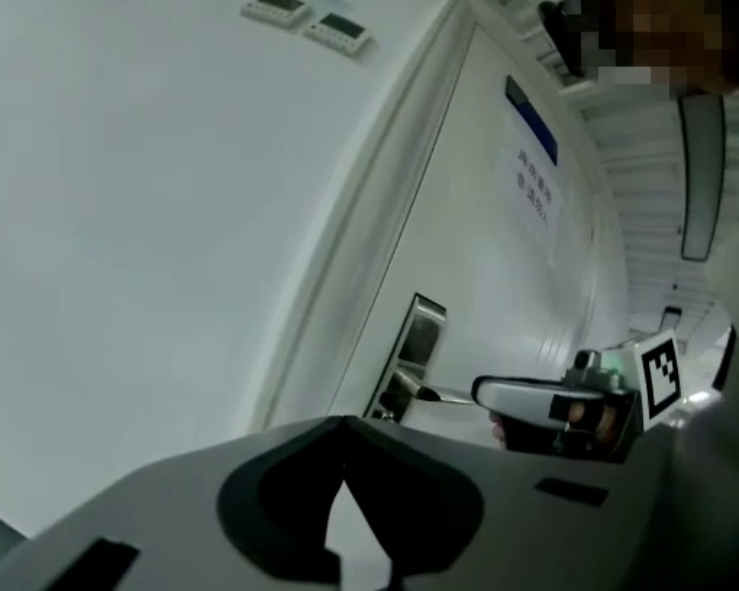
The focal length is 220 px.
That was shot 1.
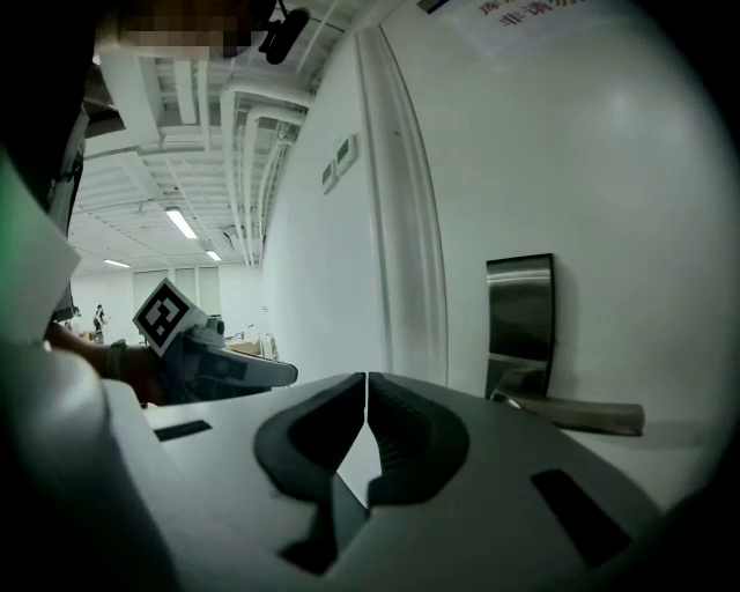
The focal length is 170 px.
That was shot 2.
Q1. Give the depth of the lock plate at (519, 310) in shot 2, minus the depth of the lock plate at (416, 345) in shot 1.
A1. -18 cm

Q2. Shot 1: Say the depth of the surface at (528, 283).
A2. 48 cm

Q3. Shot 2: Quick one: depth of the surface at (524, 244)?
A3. 14 cm

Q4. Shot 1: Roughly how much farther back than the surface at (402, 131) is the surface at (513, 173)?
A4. 16 cm

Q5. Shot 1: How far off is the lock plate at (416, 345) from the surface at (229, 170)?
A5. 34 cm

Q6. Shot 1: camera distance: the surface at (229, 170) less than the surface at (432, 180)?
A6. yes

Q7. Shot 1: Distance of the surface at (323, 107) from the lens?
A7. 24 cm

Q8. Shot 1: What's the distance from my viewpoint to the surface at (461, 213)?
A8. 36 cm

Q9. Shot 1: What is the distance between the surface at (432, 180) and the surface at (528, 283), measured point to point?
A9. 35 cm

